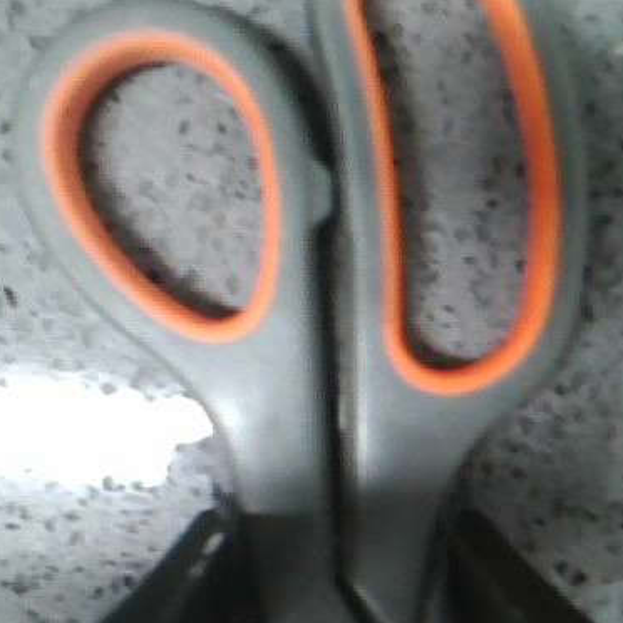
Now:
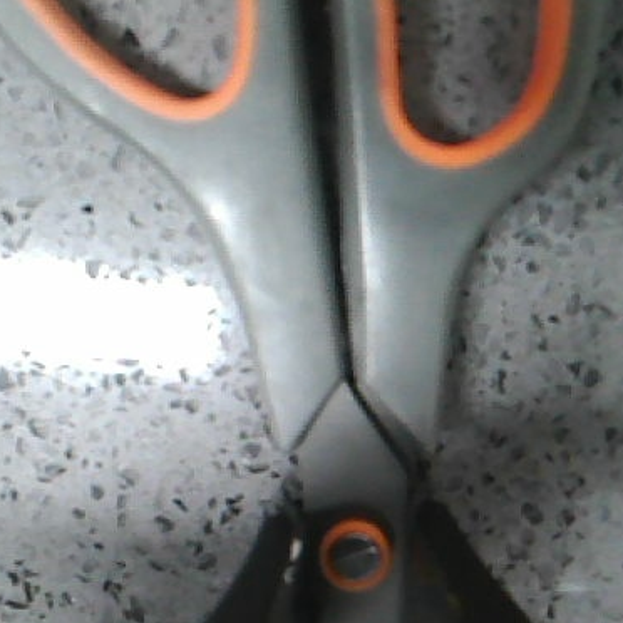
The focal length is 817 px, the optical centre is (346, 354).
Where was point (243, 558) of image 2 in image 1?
on the gripper
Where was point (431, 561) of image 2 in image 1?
on the gripper
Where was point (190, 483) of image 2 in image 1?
out of view
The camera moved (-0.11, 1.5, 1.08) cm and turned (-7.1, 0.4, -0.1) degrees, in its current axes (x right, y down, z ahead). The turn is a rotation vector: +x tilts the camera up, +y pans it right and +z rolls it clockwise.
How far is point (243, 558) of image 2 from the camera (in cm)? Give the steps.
Match in image 1: it moves with the camera, so can't triangulate
Depth by eye ≈ 10.1 cm
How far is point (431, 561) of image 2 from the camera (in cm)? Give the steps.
Match in image 1: it moves with the camera, so can't triangulate
Depth by eye ≈ 9.9 cm
